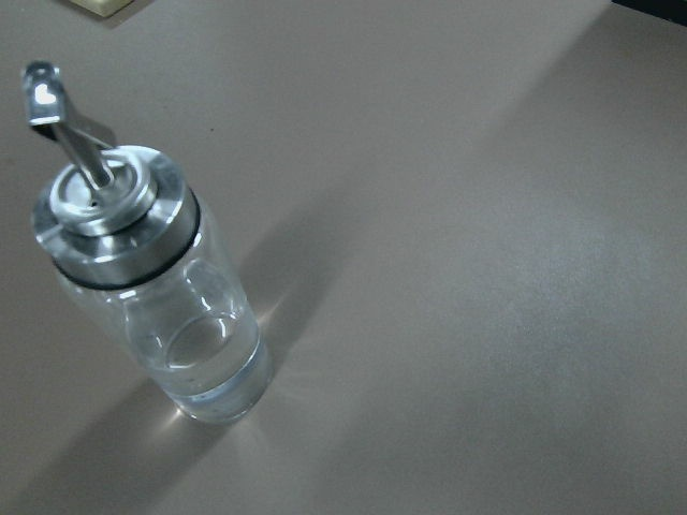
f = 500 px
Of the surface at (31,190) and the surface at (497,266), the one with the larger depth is the surface at (31,190).
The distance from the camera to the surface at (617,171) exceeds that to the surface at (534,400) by 8.2 cm.
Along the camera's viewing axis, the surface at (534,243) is 33.9 cm out.
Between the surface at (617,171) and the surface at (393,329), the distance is 21.0 cm.
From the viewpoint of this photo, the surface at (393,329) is 31.2 cm away.
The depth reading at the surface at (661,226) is 33.9 cm.
